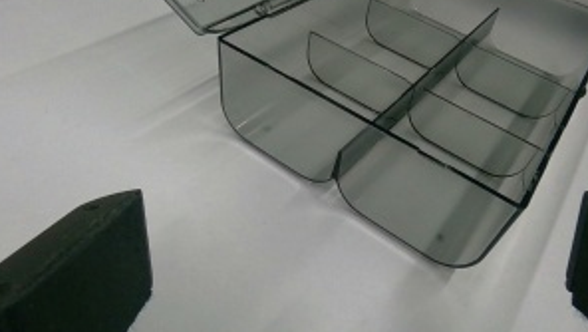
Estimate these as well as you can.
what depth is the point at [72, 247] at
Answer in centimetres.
6.7 cm
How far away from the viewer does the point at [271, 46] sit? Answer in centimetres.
19.4 cm
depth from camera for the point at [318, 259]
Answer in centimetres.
15.6 cm
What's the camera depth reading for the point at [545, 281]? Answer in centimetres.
15.9 cm
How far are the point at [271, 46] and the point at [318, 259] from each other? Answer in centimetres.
9.7 cm
